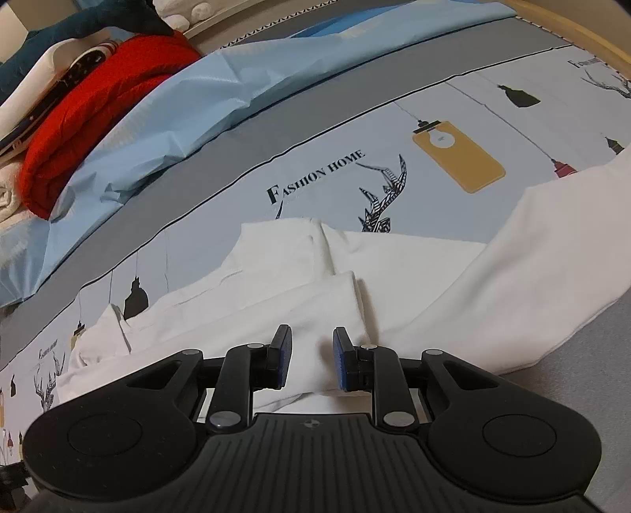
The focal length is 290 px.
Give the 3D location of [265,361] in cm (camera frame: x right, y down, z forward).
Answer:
(-1.7, 3.3, 9.8)

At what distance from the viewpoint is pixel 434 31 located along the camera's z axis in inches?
17.09

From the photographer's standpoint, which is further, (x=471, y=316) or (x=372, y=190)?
(x=372, y=190)

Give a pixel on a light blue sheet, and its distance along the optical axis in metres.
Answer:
(165, 130), 0.477 metres

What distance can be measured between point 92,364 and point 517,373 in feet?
1.595

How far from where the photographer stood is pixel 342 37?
0.513 m

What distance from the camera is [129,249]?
0.426 meters

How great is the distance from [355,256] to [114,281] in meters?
0.386

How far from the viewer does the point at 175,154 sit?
479mm

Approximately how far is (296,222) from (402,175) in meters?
0.125

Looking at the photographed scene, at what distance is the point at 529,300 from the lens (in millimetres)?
198

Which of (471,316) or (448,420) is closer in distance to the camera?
(448,420)

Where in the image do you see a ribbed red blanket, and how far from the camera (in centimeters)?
[91, 107], 40.6 centimeters

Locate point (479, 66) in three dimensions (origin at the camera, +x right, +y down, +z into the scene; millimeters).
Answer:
(278, -333, 355)

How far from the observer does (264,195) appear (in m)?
0.359

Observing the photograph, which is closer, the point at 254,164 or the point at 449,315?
the point at 449,315

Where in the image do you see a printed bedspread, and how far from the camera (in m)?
(221, 220), 0.367 m

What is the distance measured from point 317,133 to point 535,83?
370mm

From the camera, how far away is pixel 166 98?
44.3 cm

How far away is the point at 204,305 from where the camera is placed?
313 mm
